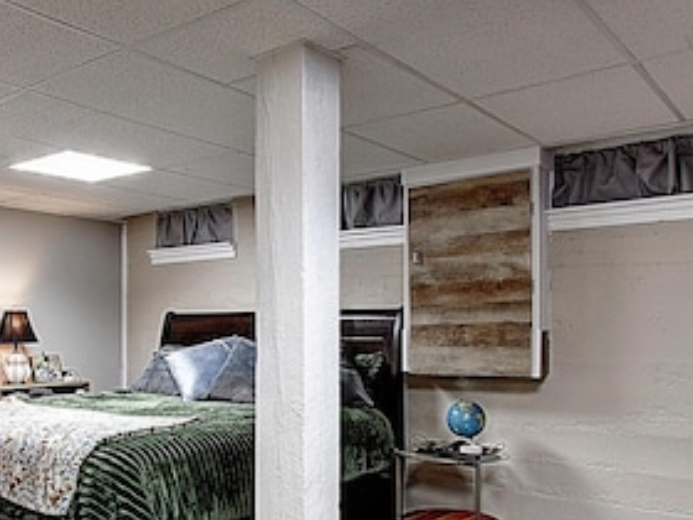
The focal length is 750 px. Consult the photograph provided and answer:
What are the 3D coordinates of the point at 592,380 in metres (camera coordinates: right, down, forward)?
(1.31, 0.66, 4.15)

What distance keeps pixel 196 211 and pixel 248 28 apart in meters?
3.55

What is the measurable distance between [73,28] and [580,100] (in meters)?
2.08

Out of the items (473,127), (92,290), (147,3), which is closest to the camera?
(147,3)

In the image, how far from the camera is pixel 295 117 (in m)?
2.56

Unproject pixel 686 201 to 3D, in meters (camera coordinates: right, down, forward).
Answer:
(1.65, -0.26, 3.95)

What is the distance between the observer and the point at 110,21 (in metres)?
2.35

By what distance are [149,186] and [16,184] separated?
85 cm

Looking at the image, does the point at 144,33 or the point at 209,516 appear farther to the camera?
the point at 209,516

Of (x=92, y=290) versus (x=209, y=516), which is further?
(x=92, y=290)

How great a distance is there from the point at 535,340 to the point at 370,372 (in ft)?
3.41

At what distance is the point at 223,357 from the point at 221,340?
0.26 metres

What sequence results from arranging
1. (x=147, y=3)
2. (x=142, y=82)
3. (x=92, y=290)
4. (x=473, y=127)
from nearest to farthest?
(x=147, y=3), (x=142, y=82), (x=473, y=127), (x=92, y=290)

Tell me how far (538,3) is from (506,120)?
1.29 metres

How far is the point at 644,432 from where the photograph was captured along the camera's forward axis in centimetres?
398

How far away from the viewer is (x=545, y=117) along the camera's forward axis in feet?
11.9

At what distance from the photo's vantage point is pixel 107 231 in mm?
6346

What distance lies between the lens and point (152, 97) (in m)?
3.08

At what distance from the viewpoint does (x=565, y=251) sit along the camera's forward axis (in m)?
4.30

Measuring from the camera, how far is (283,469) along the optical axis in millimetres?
2447

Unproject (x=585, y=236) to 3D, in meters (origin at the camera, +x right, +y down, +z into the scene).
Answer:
(1.27, -0.11, 4.24)

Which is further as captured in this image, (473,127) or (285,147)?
(473,127)

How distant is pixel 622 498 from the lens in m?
4.00
